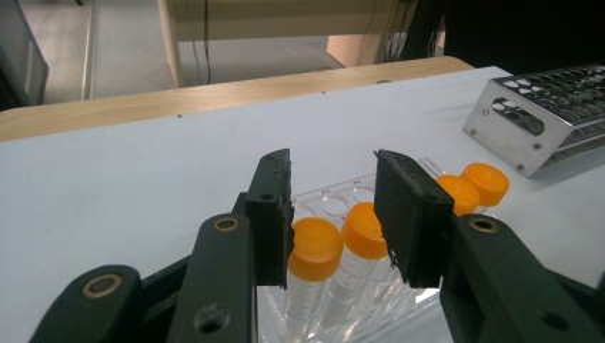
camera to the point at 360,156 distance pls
35 centimetres
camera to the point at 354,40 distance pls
203 centimetres
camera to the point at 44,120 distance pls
36 centimetres
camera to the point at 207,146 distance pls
33 centimetres
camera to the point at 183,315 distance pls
5 centimetres
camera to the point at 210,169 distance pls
30 centimetres
